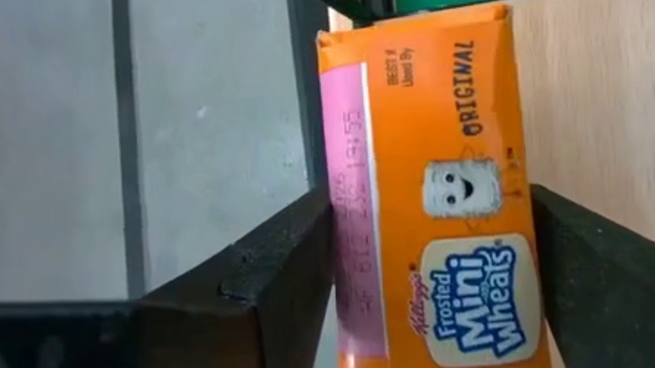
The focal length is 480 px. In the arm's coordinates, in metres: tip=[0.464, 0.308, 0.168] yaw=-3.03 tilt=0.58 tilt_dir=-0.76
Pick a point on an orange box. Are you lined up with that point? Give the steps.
Orange box: at (439, 315)
Where the gripper would land: (431, 204)
Gap right in the image ≈ 0.009 m
Gap up in the image ≈ -0.017 m
Image right, in the arm's axes = (cos(yaw), sin(yaw)) = (cos(-3.03), sin(-3.03)) = (-0.994, -0.111)
Image up, in the arm's axes = (-sin(yaw), cos(yaw)) = (0.111, -0.994)
Move = gap right * image right + gap up * image up = 0.009 * (-0.994, -0.111) + (-0.017) * (0.111, -0.994) = (-0.011, 0.016) m
Target = tip + move = (0.464, 0.308) + (-0.011, 0.016) = (0.453, 0.324) m
Distance to move = sqrt((-0.011)^2 + 0.016^2) = 0.019 m
Lined up (within 0.02 m)? 0.019 < 0.02, so yes
